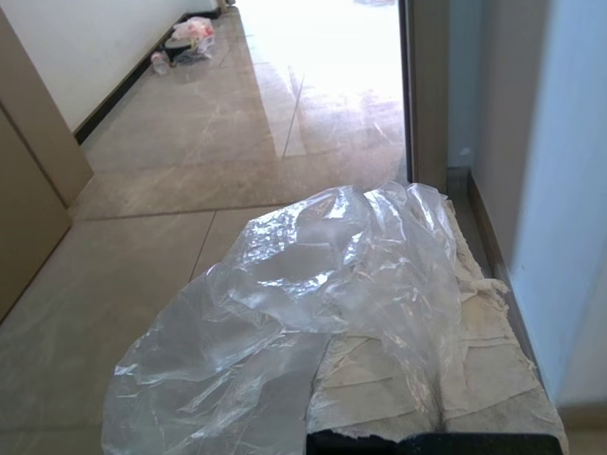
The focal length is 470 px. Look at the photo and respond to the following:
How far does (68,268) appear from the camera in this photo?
124.5 cm

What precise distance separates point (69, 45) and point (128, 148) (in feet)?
1.473

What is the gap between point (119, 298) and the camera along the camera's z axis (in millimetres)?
1128

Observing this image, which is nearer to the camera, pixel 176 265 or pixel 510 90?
pixel 510 90

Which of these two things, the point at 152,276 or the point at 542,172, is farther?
the point at 152,276

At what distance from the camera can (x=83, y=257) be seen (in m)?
1.272

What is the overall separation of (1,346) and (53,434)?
0.299 metres

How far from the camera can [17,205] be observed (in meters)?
1.213

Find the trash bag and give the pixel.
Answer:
[277, 293]

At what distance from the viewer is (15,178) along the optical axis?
3.996ft

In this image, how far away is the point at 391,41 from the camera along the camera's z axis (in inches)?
83.65

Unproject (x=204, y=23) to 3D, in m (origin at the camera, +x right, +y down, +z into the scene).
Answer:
(-0.478, -1.003, 2.431)

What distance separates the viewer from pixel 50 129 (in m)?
1.406

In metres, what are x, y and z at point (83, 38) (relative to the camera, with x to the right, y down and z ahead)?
(-0.805, -0.701, 1.886)

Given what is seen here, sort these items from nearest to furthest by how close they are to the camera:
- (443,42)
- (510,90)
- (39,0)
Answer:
1. (510,90)
2. (443,42)
3. (39,0)

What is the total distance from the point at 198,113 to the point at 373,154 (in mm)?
758

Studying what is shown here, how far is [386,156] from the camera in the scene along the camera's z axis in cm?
139.5

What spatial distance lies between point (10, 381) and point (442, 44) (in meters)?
1.099
